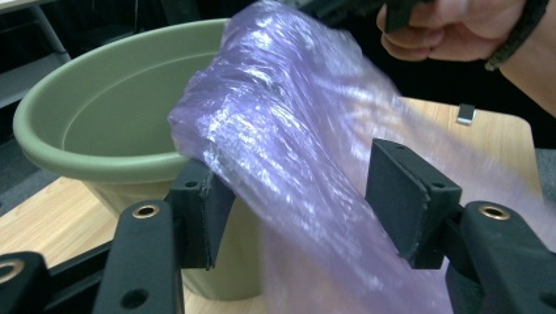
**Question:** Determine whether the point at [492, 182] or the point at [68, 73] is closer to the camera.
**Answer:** The point at [68, 73], I think.

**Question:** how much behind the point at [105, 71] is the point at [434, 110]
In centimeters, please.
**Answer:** I'd say 23.3 centimetres.

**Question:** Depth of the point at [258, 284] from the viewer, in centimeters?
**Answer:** The camera is 25.3 centimetres from the point at [258, 284].

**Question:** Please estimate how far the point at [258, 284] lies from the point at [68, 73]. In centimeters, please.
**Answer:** Looks like 23.2 centimetres.

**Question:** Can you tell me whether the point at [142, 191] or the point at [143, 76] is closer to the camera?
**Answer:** The point at [142, 191], I think.

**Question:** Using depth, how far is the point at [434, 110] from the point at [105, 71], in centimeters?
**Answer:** Looks like 47.9 centimetres.

